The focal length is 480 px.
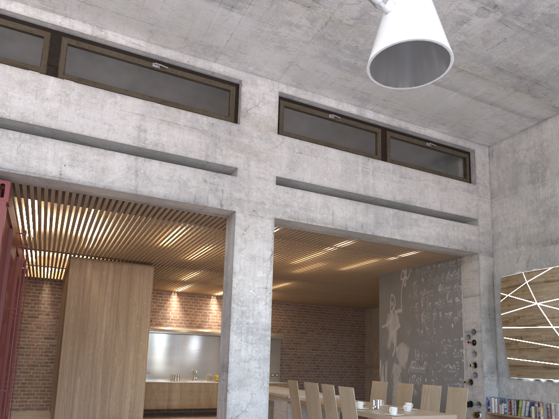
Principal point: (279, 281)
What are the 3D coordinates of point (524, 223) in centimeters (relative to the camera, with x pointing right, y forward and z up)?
(373, 728, 89)

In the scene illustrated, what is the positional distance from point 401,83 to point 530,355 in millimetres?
5449

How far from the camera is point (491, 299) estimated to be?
7.59 meters

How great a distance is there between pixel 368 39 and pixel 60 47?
11.3ft

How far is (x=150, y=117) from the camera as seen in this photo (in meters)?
5.53

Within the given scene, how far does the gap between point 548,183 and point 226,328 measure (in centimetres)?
513

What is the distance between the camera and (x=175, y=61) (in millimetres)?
5782

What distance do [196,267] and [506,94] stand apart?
6.05 metres

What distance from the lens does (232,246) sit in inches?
229

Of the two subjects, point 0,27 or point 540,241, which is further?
point 540,241

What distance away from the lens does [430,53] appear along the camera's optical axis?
8.01 ft

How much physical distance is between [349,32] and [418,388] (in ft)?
19.3

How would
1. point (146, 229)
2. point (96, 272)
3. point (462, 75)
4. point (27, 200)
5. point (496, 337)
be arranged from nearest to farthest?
point (27, 200), point (462, 75), point (146, 229), point (496, 337), point (96, 272)

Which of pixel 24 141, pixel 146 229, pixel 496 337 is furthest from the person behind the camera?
pixel 496 337

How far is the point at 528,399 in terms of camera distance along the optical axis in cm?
694

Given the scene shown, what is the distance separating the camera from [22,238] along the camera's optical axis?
27.8 feet

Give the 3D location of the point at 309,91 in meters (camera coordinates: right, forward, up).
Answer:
(0.42, 6.56, 2.61)

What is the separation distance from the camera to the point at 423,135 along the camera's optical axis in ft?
24.4

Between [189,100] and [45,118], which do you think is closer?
[45,118]

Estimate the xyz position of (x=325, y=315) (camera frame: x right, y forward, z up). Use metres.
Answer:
(1.47, 15.43, -1.10)

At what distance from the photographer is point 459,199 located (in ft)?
24.9

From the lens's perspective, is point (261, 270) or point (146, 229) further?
point (146, 229)

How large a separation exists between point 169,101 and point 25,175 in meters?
1.87
